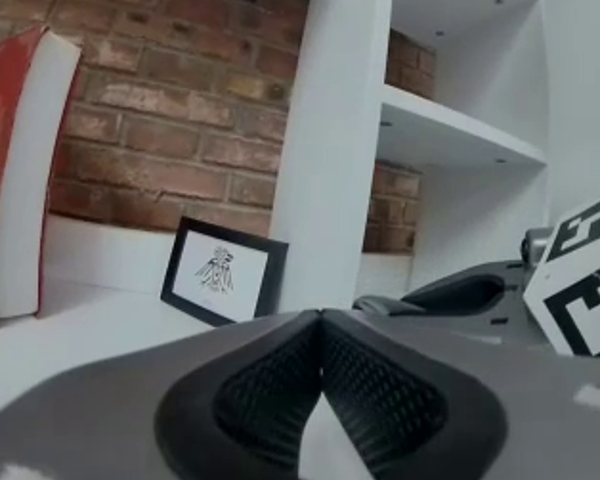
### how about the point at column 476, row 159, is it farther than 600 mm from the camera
Nope.

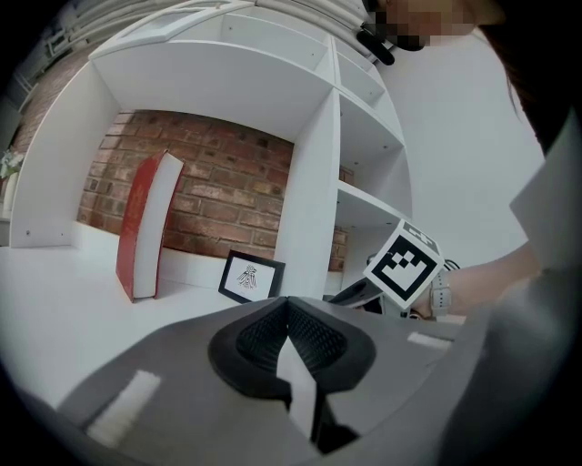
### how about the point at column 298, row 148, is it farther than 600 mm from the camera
Nope.

